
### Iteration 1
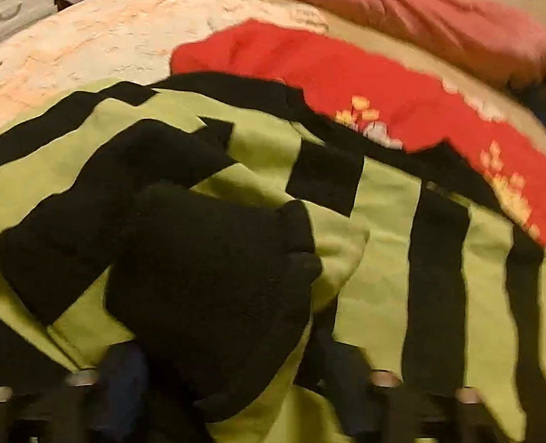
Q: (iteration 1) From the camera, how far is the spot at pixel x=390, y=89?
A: I'd estimate 30.1 cm.
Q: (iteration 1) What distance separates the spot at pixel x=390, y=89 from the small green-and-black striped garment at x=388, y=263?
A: Best guess: 23.1 cm.

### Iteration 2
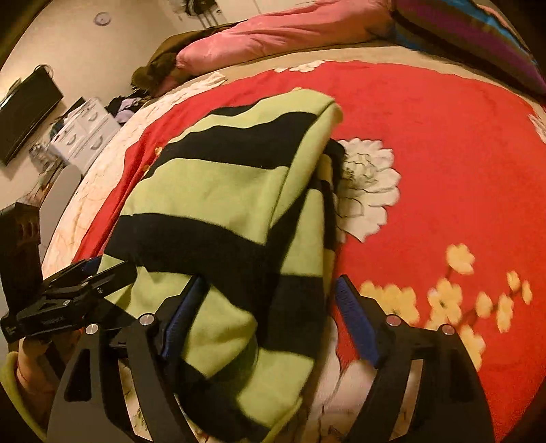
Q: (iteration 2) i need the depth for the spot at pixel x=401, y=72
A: Estimated at 21.6 cm.
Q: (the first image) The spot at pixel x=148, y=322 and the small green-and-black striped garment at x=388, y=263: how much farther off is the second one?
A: Approximately 6.8 cm.
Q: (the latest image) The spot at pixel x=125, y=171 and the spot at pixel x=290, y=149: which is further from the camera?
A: The spot at pixel x=125, y=171 sits farther back.
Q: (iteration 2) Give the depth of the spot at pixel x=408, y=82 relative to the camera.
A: Estimated at 19.7 cm.
